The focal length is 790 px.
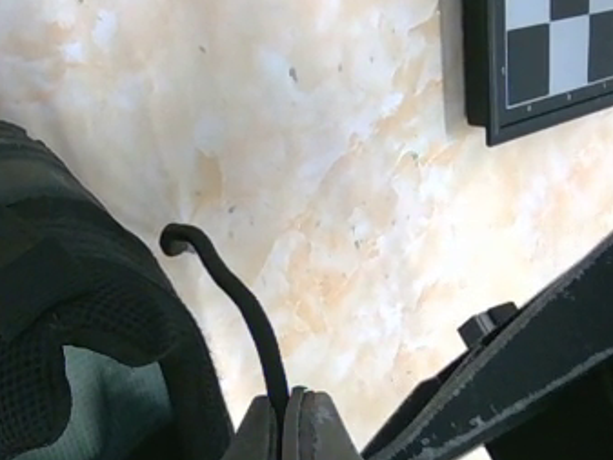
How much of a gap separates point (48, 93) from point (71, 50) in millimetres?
16

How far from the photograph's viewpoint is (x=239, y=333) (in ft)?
1.06

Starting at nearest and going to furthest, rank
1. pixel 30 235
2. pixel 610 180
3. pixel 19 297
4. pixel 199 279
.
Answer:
pixel 19 297, pixel 30 235, pixel 199 279, pixel 610 180

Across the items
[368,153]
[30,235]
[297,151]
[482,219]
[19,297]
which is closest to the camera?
[19,297]

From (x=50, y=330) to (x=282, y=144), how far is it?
7.52 inches

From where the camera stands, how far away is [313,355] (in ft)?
1.16

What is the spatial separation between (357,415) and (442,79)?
0.548 feet

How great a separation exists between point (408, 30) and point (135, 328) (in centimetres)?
24.7

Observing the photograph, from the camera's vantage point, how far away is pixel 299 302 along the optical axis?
0.34 meters

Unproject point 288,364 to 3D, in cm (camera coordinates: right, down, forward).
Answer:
(-0.8, 6.0, 34.4)

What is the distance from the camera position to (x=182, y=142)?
0.963 feet

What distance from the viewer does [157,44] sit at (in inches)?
11.09

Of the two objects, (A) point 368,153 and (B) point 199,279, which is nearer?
(B) point 199,279

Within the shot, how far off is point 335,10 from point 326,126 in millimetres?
47

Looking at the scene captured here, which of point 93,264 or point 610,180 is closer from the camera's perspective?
point 93,264

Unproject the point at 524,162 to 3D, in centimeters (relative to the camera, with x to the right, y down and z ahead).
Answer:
(12.0, -3.6, 44.0)

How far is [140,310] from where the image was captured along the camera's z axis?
0.533 ft

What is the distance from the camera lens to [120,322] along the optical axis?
155 millimetres

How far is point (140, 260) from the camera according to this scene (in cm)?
18.9

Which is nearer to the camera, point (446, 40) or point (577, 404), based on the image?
point (577, 404)

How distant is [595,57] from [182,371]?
0.33 metres

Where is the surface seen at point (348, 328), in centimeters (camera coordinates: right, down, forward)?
(1.9, 4.6, 36.6)

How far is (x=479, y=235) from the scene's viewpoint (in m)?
0.42
